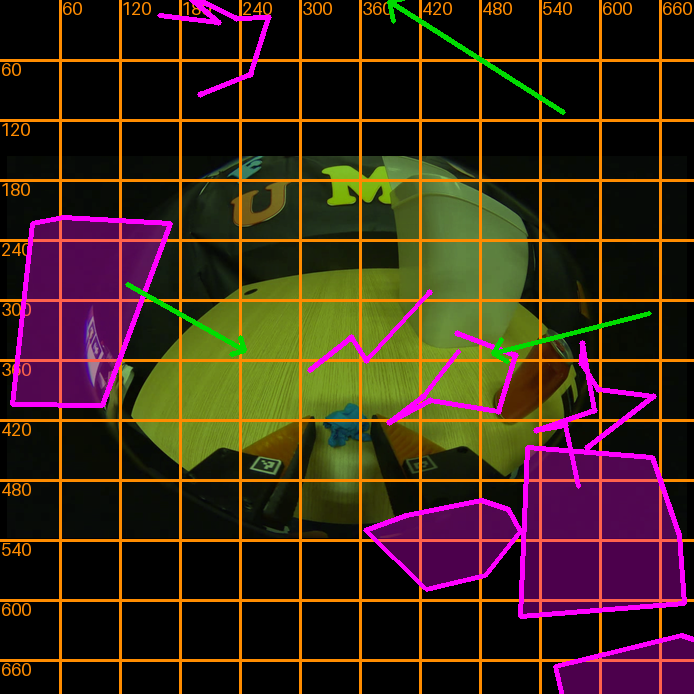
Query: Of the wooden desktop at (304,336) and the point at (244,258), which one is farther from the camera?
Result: The point at (244,258).
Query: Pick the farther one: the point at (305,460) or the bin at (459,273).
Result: The bin at (459,273).
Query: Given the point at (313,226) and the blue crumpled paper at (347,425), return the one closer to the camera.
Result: The blue crumpled paper at (347,425).
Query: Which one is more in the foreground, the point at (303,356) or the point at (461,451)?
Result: The point at (461,451).
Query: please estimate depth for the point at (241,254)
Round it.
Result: 20 in.
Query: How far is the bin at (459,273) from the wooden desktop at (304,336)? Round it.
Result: 9 in.
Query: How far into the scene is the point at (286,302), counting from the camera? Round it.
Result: 15 in.
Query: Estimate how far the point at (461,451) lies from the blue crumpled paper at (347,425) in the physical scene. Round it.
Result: 4 in.
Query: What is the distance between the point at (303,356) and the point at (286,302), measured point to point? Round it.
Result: 9 in.
